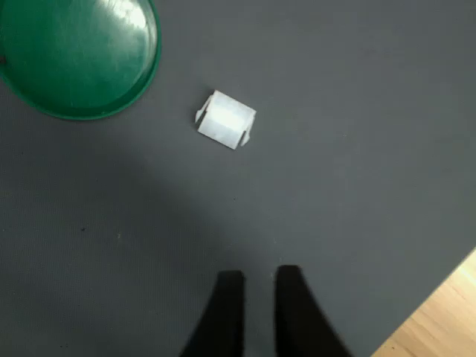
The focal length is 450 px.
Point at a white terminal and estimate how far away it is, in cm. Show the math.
Position in the image: (228, 119)
Edge pixels: (201, 108), (249, 132)
Span in pixels = √((249 − 201)² + (132 − 108)²) = 54 px
Real span ≈ 3.0 cm
Distance = focal length × real span / span in pixels = 450 × 3.0 / 54 = 25.0 cm
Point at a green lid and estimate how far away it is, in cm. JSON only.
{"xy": [79, 59], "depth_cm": 24.0}
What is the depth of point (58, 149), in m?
0.251
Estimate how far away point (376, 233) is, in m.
0.274
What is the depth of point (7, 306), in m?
0.264
